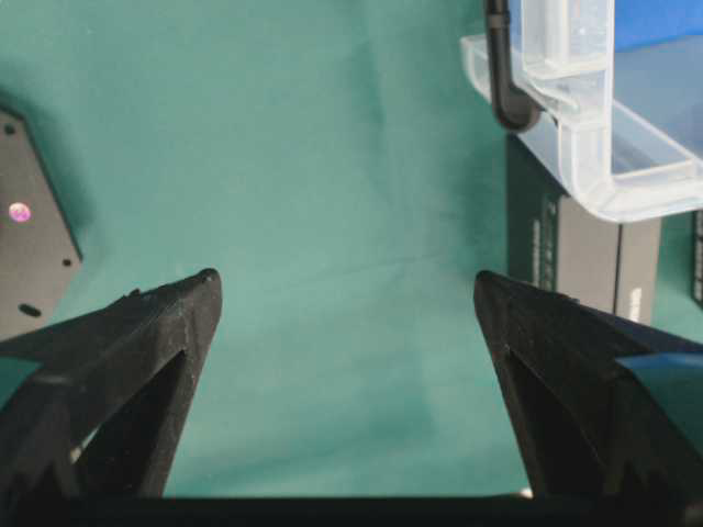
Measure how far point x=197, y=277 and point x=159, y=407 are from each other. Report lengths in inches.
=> around 1.2 in
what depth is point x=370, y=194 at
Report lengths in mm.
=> around 414 mm
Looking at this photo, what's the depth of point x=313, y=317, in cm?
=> around 45.2 cm
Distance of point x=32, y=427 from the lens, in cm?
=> around 8.9 cm
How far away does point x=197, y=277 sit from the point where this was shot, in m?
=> around 0.155 m
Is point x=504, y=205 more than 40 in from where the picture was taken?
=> no
